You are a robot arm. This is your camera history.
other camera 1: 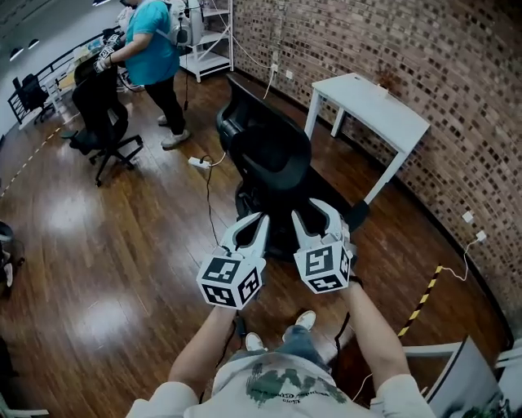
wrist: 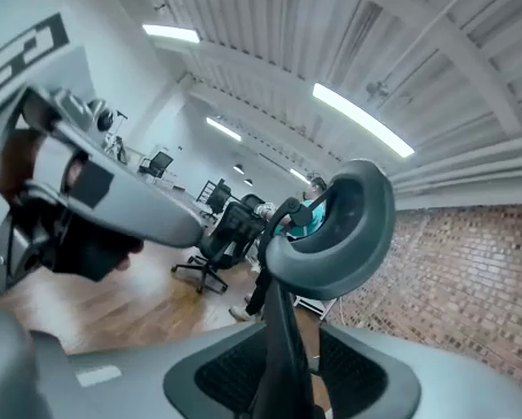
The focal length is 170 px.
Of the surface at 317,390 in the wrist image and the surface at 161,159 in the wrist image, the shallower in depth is the surface at 317,390 in the wrist image.
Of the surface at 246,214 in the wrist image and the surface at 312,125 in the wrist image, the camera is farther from the surface at 312,125 in the wrist image.
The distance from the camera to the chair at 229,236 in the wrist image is 170 cm.
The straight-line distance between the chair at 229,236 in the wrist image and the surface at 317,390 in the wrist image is 170 cm.
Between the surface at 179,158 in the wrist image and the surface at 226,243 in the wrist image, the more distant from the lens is the surface at 179,158 in the wrist image.
